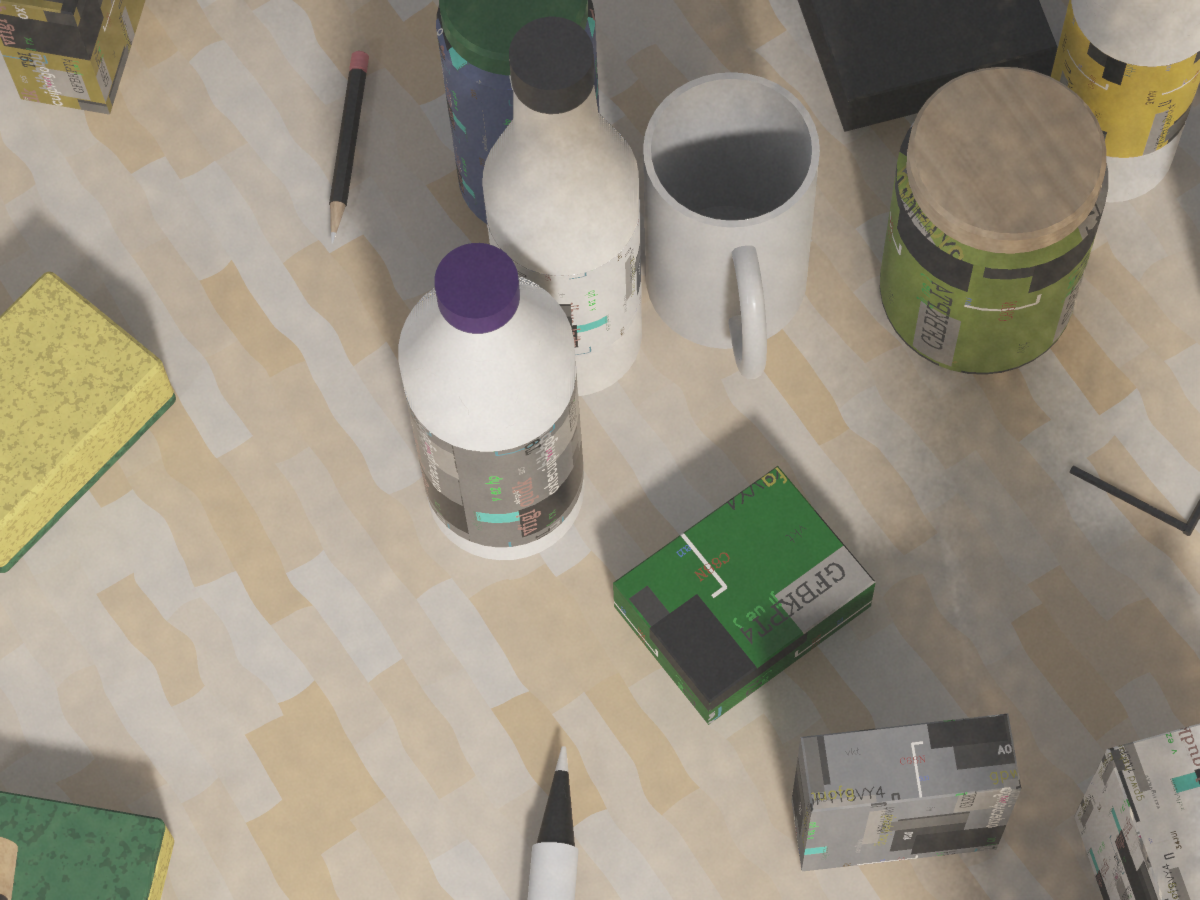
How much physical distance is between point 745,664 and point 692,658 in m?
0.02

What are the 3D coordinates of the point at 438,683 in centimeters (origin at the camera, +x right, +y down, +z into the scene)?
(-6.6, 9.5, 115.1)

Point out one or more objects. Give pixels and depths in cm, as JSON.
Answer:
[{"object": "box", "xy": [904, 791], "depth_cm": 103.9}, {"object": "pencil", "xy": [347, 138], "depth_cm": 124.2}]

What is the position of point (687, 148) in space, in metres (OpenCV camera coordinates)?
(0.036, -0.125, 1.172)

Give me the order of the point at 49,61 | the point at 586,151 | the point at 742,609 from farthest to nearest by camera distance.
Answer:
the point at 49,61
the point at 742,609
the point at 586,151

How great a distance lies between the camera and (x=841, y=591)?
1130mm

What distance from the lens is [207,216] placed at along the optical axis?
4.059 ft

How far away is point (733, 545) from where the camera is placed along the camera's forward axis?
1.14 m

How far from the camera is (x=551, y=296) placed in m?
1.07

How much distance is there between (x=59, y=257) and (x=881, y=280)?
1.168 ft

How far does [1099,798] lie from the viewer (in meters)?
1.07

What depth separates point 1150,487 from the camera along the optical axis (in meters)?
1.18

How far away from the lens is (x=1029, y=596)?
116.0 centimetres

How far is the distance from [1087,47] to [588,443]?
262mm

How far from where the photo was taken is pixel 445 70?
1.13m

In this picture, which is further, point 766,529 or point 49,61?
point 49,61

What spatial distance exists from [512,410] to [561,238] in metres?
0.07

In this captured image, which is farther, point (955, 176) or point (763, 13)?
point (763, 13)
